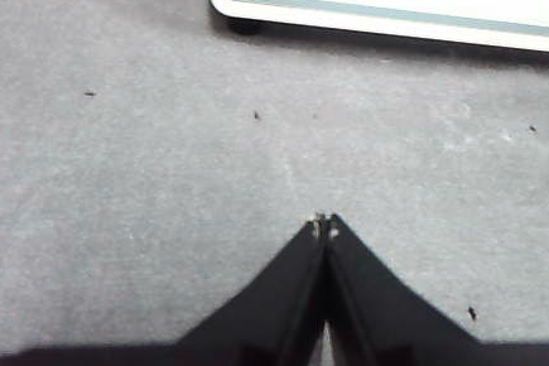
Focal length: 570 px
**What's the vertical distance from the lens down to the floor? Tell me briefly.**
It's 18.2 centimetres up.

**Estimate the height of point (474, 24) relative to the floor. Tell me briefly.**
It's 3.5 centimetres up.

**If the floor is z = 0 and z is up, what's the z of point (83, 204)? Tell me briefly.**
Its height is 0.0 centimetres.

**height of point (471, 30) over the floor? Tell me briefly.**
It's 3.2 centimetres up.

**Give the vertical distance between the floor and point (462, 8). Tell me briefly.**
It's 4.2 centimetres up.

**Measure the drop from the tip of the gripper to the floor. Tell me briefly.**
The drop is 7.8 centimetres.

